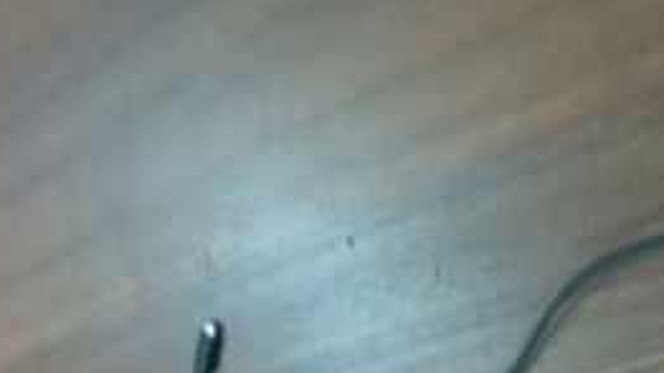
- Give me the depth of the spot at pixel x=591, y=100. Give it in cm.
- 37.1 cm.
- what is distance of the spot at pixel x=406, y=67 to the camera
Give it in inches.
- 16.9 in.
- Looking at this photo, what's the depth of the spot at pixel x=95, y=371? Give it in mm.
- 559 mm.
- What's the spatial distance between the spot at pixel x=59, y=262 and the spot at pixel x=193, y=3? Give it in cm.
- 19.5 cm.
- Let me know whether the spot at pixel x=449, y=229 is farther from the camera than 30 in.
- No.
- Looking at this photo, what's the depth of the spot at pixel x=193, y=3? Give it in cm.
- 51.4 cm.
